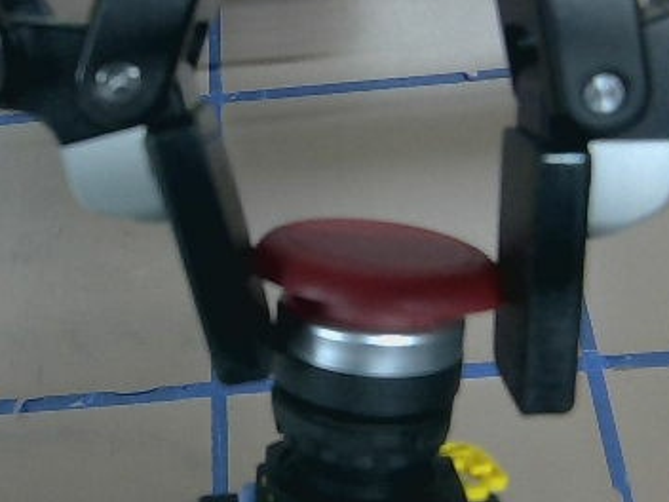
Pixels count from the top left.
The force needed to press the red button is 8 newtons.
(1) The surface at [25, 67] is how far from the camera? [cm] Digits only.
Solution: 11.5
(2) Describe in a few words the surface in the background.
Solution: A beige surface with blue grid lines
(3) Assess if the button at pixel [377, 270] is at a larger distance from the camera than the surface at [561, 430].
Solution: No
(4) What's the camera depth reading for the surface at [348, 122]? [cm] Digits only.
Solution: 66.9
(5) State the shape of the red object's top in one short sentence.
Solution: It is round and flattened, like a disc or mushroom cap.
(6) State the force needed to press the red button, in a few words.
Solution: 8 newtons
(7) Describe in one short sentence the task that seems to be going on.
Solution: A two-fingered gripper seems to be grasping or turning a red knob-like button.
(8) What depth does the camera see the surface at [392, 360] at? [cm] Digits only.
Solution: 12.8
